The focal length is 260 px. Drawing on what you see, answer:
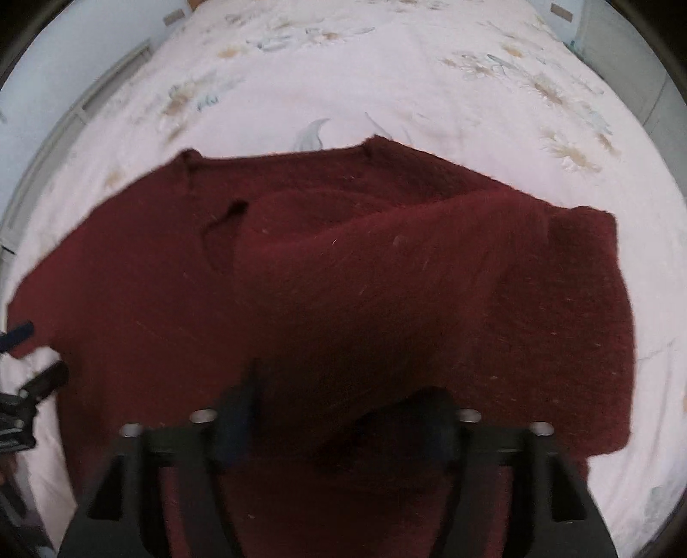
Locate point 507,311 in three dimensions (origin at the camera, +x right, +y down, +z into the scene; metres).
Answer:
(0.092, 0.010, 0.123)

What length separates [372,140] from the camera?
0.17 metres

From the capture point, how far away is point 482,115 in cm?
19.1

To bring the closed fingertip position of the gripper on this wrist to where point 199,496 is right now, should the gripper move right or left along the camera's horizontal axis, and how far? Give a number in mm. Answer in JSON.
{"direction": "left", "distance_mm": 37}

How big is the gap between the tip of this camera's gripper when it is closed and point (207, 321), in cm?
8.7

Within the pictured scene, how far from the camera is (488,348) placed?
119 mm

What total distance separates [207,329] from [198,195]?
115mm

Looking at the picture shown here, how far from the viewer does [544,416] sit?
0.11m

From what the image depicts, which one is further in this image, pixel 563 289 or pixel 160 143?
pixel 160 143

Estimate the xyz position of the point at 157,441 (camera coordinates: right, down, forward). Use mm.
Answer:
(-61, 50, 62)

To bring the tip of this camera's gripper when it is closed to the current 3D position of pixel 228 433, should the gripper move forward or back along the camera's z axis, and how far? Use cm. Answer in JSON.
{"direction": "back", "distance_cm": 5.6}

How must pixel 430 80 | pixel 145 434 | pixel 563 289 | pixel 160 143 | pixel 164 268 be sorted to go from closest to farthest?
pixel 145 434, pixel 563 289, pixel 164 268, pixel 430 80, pixel 160 143

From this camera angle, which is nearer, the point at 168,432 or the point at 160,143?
the point at 168,432

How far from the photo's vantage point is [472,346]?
120mm

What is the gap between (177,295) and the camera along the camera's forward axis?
0.16 meters

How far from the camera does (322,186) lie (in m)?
0.17

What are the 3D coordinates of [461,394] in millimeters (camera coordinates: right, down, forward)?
(60, 51, 114)

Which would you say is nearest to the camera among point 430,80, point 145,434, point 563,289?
point 145,434

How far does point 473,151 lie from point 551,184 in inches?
3.08

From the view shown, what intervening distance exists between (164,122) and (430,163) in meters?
0.38

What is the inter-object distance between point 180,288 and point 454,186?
19.7 cm

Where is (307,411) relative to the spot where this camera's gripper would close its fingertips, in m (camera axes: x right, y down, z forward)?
(-0.015, 0.015, -0.023)

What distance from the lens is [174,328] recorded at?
149 millimetres

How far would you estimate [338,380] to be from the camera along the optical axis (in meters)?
0.10

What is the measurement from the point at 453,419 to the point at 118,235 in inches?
11.37

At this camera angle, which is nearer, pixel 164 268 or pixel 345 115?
pixel 164 268

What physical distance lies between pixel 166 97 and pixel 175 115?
133 millimetres
